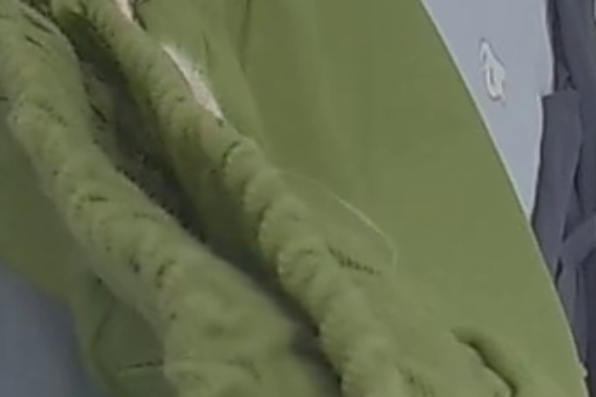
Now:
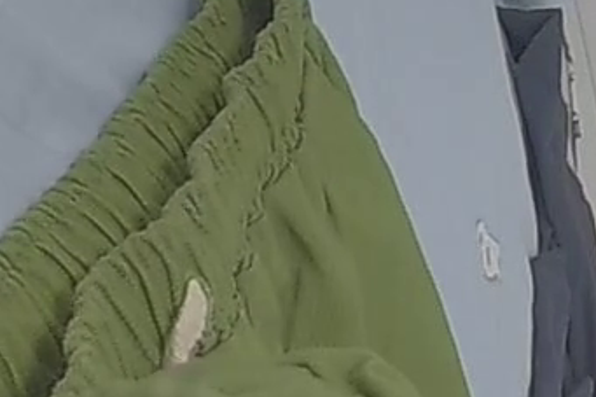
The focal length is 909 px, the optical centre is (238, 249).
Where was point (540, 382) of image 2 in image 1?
[543, 215]
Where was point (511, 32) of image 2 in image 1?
out of view
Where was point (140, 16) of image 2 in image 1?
out of view
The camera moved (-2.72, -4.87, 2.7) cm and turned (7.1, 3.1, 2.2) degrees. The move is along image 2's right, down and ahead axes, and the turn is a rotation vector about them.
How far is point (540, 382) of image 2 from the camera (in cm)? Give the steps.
Match in image 1: (543, 215)
Lens distortion: too large to triangulate
Depth: about 61.5 cm
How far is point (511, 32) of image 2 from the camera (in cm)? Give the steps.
Match in image 1: out of view, so can't triangulate
Depth: about 80.4 cm
